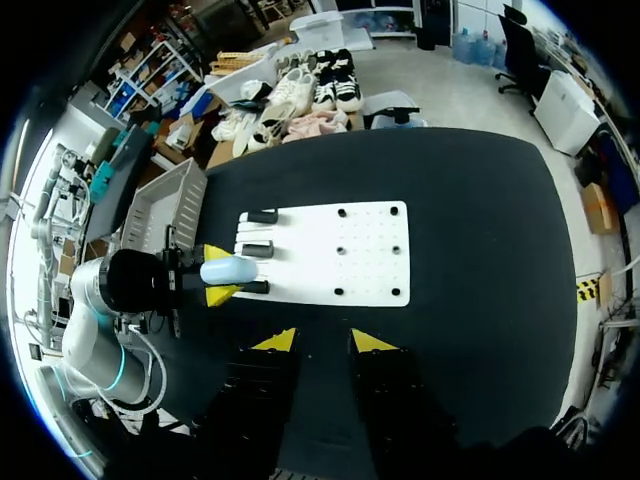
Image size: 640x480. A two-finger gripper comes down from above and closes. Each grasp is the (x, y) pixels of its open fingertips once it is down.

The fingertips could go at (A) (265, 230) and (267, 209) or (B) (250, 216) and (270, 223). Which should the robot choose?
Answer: A

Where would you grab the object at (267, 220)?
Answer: [[264, 230], [267, 208]]

